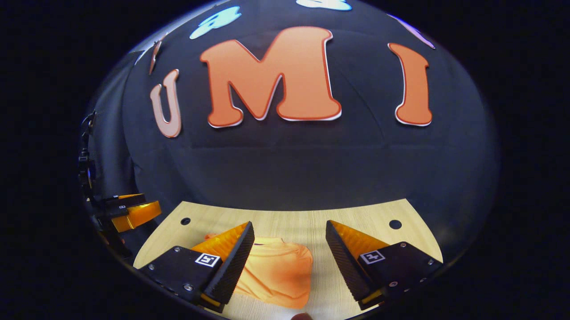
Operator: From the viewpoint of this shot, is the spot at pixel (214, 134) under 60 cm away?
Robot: yes
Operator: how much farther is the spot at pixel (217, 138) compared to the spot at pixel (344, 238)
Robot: approximately 27.8 cm
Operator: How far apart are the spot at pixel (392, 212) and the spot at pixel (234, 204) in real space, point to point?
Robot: approximately 62.3 cm
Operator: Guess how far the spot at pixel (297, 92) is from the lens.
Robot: approximately 28.0 cm
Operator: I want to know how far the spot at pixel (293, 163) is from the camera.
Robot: approximately 38.9 cm
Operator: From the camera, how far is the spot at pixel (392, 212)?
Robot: approximately 40.3 cm
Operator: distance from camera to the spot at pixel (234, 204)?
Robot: approximately 52.1 cm
